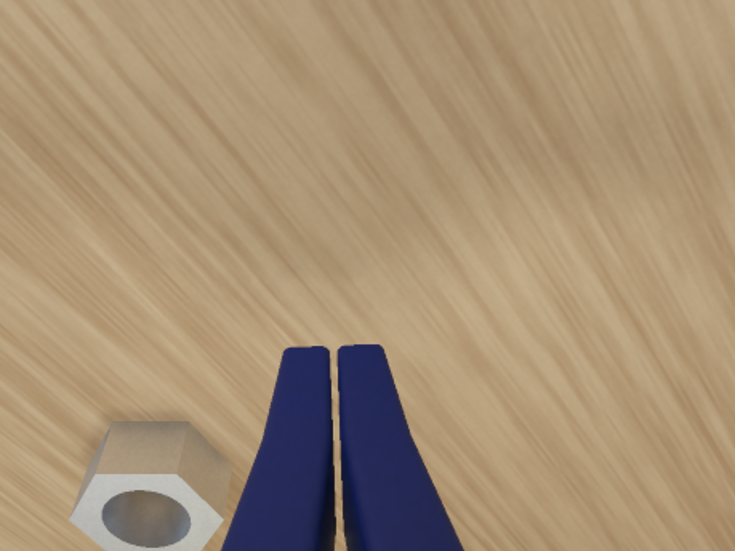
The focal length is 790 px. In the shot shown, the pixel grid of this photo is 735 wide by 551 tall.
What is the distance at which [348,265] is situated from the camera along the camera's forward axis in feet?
0.439

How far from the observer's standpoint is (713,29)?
113 millimetres

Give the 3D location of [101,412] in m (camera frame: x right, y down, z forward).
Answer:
(-0.052, 0.027, 0.152)

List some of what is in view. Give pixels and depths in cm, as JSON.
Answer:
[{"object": "nut", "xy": [146, 514], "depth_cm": 16.0}]

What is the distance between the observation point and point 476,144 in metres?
0.122

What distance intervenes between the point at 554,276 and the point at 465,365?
24 millimetres

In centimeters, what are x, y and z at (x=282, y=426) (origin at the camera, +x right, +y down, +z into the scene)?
(-1.0, 1.7, 9.1)

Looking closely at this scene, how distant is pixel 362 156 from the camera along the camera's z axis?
0.122 metres

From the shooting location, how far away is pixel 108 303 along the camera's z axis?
137mm

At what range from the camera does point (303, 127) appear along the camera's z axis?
0.119m

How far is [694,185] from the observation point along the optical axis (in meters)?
0.127

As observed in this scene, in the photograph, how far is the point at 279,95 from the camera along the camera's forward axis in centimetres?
11.7
